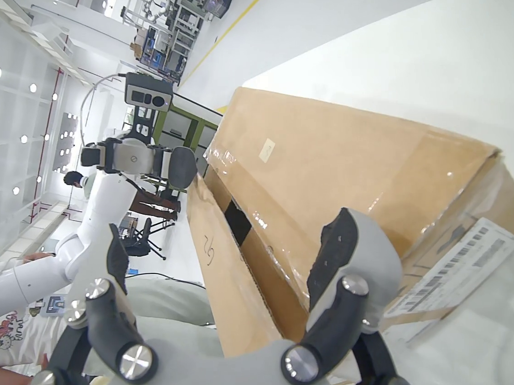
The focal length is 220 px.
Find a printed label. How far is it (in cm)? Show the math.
Pixel: (268, 147)
Edges: (262, 160), (271, 141)
Apparent size = √((271 − 262)² + (160 − 141)²) = 21 px
Real size ≈ 2.1 cm
Distance from the camera = focal length × real size ÷ apparent size = 220 × 2.1 ÷ 21 = 22.0 cm
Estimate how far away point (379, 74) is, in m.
0.292
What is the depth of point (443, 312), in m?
0.171
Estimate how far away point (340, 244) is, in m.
0.088
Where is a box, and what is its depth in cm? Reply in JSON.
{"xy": [291, 161], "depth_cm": 17.6}
